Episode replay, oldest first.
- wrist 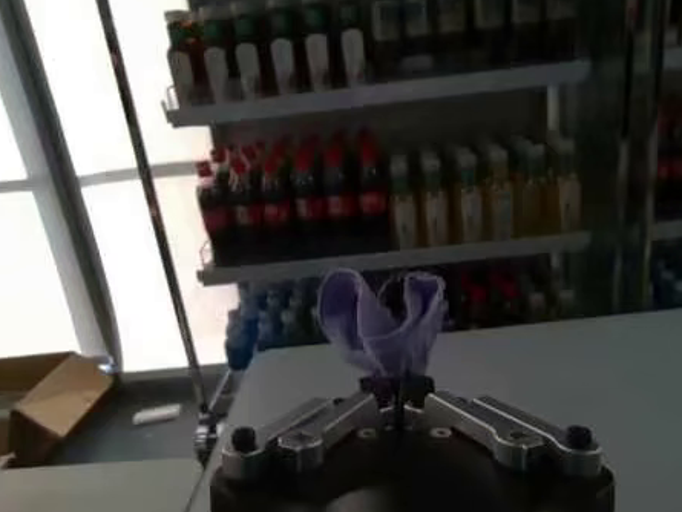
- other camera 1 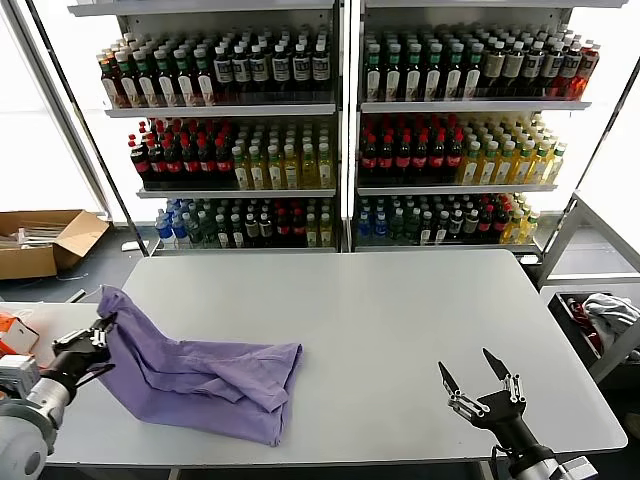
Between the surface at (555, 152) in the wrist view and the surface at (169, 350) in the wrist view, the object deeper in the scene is the surface at (169, 350) in the wrist view.
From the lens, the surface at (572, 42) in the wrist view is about 103.7 centimeters away.
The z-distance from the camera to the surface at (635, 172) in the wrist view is 95.2 centimeters.
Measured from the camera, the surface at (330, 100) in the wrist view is 106.0 centimeters away.
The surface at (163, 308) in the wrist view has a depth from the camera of 193.7 centimeters.
